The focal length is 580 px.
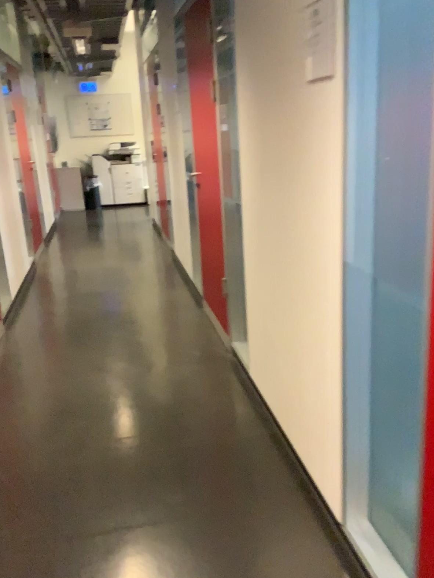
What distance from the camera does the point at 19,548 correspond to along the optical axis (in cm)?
202

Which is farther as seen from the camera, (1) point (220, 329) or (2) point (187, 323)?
(2) point (187, 323)

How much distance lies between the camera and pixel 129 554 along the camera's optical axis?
195 centimetres

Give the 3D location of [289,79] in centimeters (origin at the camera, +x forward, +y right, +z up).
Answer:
(194, 24, 70)

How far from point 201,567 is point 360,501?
1.85ft

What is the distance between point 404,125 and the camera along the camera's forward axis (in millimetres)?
1407

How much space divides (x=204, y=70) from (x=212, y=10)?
0.41 metres

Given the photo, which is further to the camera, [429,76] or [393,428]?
[393,428]

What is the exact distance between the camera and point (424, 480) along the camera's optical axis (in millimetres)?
1272

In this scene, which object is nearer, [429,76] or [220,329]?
[429,76]

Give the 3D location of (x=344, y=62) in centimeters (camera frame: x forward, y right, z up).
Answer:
(156, 34, 61)

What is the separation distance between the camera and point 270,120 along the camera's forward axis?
222 centimetres

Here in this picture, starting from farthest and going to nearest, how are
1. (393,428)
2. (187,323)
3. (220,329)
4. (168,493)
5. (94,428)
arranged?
(187,323), (220,329), (94,428), (168,493), (393,428)

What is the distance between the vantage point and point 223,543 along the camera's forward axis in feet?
6.51

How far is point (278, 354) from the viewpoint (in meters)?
2.45

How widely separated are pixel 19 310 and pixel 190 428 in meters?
2.46

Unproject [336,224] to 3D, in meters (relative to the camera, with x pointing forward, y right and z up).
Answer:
(1.72, 0.35, 0.19)

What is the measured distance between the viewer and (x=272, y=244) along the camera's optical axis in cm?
236

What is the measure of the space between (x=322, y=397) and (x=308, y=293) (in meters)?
0.35

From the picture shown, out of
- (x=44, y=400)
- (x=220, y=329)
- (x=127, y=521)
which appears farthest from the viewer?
(x=220, y=329)

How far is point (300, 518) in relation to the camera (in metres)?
2.09

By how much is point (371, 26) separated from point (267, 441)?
1759mm

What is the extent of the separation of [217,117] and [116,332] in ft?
5.54
